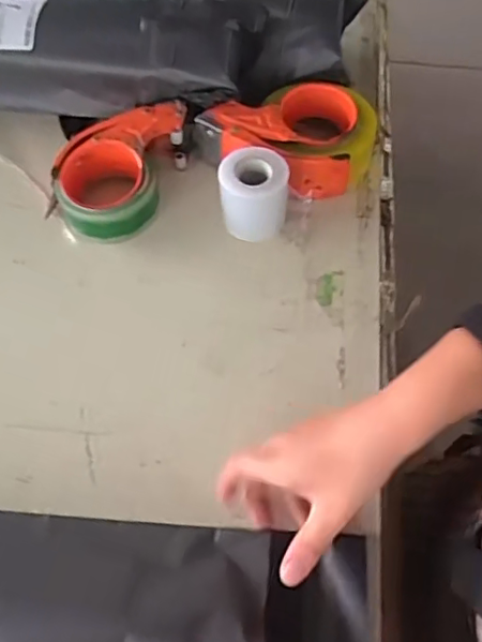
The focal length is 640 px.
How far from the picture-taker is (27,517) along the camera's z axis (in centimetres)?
49.1

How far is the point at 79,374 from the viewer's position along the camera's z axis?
1.800 ft

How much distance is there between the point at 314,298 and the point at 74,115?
32.8 cm

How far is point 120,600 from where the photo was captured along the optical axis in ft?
1.402

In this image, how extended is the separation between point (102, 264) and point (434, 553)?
381mm

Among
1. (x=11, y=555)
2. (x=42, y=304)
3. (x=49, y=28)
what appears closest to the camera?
(x=11, y=555)

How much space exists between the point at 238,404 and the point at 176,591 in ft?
0.491

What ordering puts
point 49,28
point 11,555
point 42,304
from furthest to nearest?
1. point 49,28
2. point 42,304
3. point 11,555

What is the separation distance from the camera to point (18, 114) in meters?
0.682

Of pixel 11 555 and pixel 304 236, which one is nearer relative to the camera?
pixel 11 555

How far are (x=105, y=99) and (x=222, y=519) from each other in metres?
0.429

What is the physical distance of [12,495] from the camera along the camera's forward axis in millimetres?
503

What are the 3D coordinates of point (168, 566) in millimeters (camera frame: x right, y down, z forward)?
(-49, 165, 455)

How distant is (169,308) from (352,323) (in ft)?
0.546

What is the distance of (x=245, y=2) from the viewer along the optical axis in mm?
675

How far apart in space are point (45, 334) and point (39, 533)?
170 millimetres

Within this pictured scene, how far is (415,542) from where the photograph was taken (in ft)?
1.722

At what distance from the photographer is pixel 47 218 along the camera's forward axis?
64.0cm

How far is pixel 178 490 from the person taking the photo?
0.502 m

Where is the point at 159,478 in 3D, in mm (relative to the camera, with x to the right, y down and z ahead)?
(-63, 119, 508)

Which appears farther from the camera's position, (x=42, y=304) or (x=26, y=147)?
(x=26, y=147)

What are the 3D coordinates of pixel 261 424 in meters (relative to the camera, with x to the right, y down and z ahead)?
(0.017, 0.081, 0.522)
